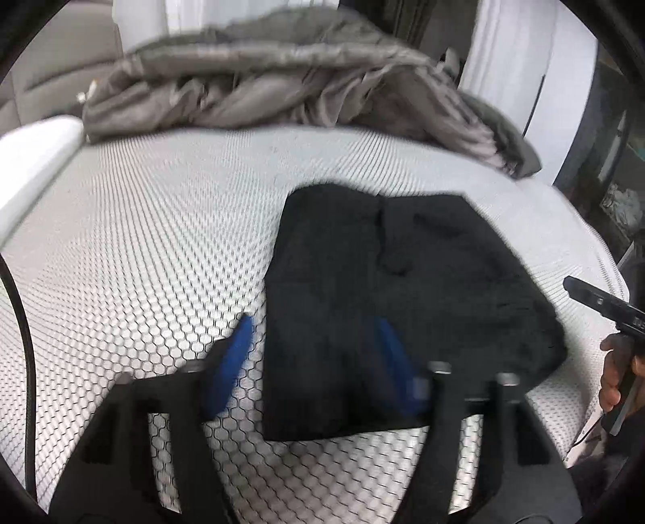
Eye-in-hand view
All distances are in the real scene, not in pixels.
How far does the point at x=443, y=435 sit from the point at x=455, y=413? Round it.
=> 0.01 m
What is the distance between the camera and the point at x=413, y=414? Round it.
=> 0.06 m
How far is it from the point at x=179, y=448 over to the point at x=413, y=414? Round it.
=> 0.07 m
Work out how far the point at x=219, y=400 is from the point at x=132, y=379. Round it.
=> 0.03 m
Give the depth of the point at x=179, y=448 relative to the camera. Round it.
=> 0.04 m
